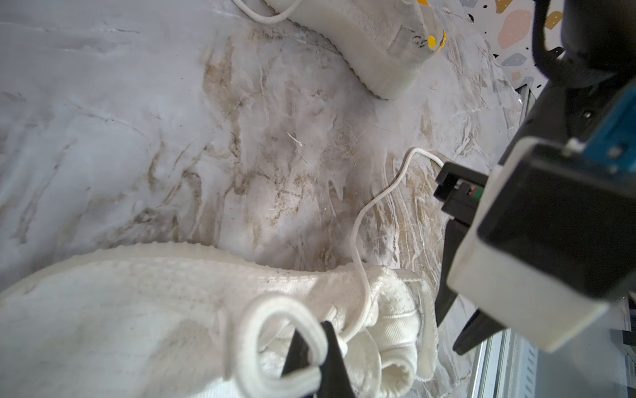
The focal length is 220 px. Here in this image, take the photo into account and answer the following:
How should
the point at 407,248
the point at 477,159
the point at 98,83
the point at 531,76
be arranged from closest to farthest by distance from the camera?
the point at 98,83 → the point at 407,248 → the point at 477,159 → the point at 531,76

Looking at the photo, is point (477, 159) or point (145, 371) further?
point (477, 159)

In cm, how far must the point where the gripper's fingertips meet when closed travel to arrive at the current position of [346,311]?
4.3

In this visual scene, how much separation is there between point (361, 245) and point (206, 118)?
16.4 cm

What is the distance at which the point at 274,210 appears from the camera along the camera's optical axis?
0.580ft

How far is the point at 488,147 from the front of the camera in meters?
0.377

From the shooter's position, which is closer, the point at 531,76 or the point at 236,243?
the point at 236,243

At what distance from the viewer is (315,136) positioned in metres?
0.210

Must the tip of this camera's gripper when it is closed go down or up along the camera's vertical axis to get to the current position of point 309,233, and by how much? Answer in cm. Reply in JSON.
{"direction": "up", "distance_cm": 3.0}

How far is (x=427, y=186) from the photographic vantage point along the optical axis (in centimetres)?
27.6

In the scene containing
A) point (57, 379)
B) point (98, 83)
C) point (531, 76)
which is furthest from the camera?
point (531, 76)

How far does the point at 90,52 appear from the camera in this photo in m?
0.139

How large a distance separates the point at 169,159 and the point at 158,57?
0.233 feet

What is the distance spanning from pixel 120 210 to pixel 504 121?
58.6cm

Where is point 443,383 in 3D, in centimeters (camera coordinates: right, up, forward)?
(13.3, -16.8, 22.8)

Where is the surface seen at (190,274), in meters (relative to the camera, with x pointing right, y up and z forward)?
(-0.065, -0.033, 0.118)

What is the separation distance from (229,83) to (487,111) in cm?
44.5

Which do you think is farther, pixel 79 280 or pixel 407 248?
pixel 407 248

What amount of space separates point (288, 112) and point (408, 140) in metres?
0.160

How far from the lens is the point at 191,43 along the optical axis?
171 millimetres

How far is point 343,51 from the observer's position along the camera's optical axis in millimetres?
238

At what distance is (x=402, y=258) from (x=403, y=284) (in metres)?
0.089

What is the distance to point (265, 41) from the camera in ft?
0.667

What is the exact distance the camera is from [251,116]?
0.600 feet

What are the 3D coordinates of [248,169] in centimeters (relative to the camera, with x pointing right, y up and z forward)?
(-5.1, 2.7, 17.4)

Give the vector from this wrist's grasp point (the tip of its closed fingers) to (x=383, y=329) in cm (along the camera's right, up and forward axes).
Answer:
(4.5, -2.4, 4.9)

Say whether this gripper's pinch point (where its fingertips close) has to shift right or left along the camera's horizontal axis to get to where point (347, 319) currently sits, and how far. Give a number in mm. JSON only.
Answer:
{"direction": "right", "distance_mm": 19}
